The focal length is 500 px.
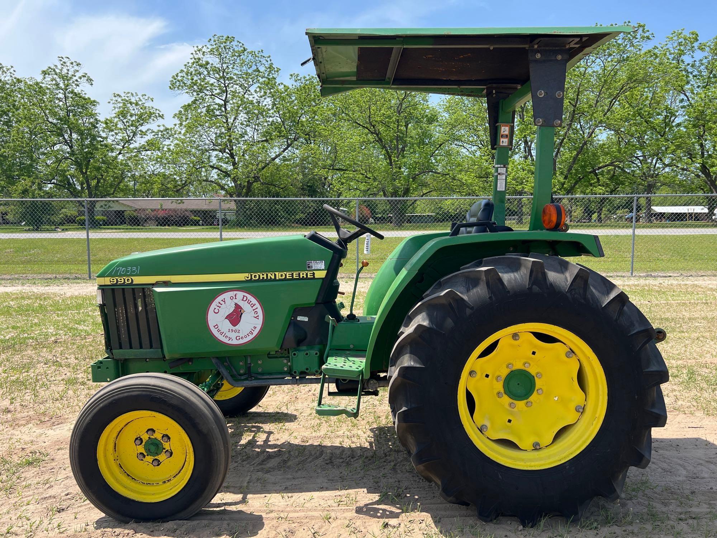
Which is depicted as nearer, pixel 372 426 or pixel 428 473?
pixel 428 473

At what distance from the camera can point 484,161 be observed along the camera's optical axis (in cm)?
2425

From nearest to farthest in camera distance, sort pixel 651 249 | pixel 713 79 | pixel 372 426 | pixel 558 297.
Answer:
pixel 558 297, pixel 372 426, pixel 651 249, pixel 713 79

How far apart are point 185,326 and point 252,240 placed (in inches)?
23.9

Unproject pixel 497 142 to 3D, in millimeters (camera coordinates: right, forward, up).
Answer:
(914, 3320, 833)

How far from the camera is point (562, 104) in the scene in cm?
254

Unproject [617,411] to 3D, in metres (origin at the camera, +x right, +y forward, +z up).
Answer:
(1.16, 2.25, -0.64)

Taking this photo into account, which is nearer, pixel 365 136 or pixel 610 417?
pixel 610 417

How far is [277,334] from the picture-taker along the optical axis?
2.83 m

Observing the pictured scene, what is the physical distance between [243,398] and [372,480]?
4.25 ft

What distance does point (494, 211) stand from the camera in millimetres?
3266

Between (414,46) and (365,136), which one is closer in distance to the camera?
(414,46)

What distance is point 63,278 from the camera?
1059 cm

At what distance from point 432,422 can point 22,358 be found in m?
4.75

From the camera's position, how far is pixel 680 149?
23391mm

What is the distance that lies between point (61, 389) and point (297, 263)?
285 cm

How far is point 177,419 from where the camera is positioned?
2.37m

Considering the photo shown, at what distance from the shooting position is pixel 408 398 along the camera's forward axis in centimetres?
223

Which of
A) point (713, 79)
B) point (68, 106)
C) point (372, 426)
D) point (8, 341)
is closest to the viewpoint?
point (372, 426)

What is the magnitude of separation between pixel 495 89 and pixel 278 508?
2829 millimetres

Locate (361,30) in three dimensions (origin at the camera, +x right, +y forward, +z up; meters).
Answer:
(0.02, 2.34, 1.11)

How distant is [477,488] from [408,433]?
0.38m

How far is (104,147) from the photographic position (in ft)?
98.3
